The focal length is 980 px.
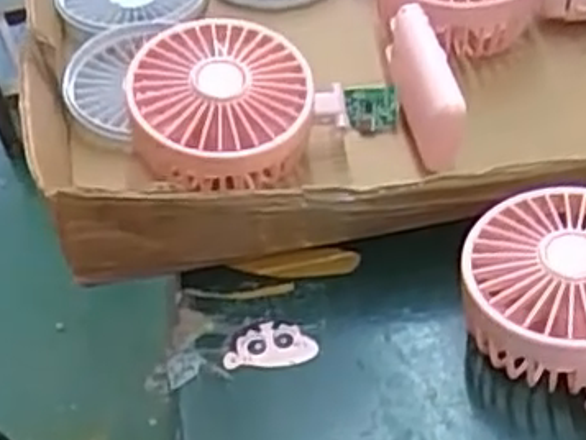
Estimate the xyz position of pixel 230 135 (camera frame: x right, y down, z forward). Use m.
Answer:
(-0.030, -0.041, 0.492)

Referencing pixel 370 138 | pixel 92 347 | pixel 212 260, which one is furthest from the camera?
pixel 92 347

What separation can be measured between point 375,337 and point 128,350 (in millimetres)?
960

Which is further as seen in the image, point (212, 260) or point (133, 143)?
point (133, 143)

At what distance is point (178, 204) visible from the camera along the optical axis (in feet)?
1.401

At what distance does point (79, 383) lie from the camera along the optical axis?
1356mm

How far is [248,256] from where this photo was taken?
0.457 m

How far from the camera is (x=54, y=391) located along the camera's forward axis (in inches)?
53.86

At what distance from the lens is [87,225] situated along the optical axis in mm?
437

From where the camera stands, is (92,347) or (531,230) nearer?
(531,230)

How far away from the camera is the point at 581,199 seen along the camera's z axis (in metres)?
0.416

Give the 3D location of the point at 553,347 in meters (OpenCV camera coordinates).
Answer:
(0.099, 0.048, 0.363)

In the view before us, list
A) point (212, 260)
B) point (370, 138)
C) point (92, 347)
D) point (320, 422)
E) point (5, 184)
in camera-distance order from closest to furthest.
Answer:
point (320, 422)
point (212, 260)
point (370, 138)
point (92, 347)
point (5, 184)

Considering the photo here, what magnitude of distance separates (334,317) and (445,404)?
0.070 metres

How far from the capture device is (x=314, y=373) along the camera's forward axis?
418 millimetres

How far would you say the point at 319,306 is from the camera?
17.50 inches

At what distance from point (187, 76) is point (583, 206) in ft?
0.652

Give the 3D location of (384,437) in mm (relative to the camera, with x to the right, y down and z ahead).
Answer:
(37, 87, 386)

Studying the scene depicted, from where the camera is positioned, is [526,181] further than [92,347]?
No

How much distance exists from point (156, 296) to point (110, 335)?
0.305ft

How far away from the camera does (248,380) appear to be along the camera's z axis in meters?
0.420

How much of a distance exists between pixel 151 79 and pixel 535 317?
0.724 feet

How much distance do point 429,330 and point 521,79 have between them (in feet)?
0.634
